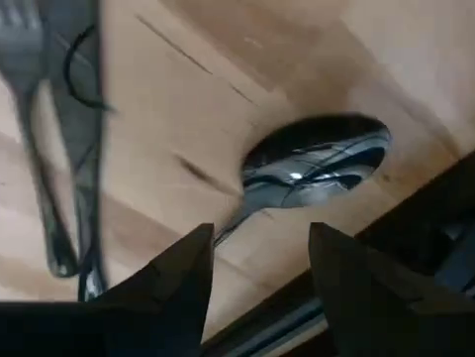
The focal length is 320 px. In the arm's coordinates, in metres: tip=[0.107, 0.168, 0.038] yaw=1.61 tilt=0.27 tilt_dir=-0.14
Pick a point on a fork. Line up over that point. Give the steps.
Fork: pixel (30, 129)
Where the gripper would land: (260, 163)
Offset right in the image ≈ -0.105 m
Offset up in the image ≈ 0.013 m
Image right, in the arm's axes = (cos(yaw), sin(yaw)) = (cos(1.61), sin(1.61)) = (-0.039, 0.999)
Image up, in the arm's axes = (-sin(yaw), cos(yaw)) = (-0.999, -0.039)
Move = offset right × image right + offset up × image up = -0.105 × (-0.039, 0.999) + 0.013 × (-0.999, -0.039) = (-0.009, -0.105) m
Goal = tip + move = (0.107, 0.168) + (-0.009, -0.105) = (0.098, 0.063) m
Length of the move = √((-0.009)² + (-0.105)²) = 0.105 m
Lined up before moving (within 0.02 m)? 0.105 ≥ 0.02, so no
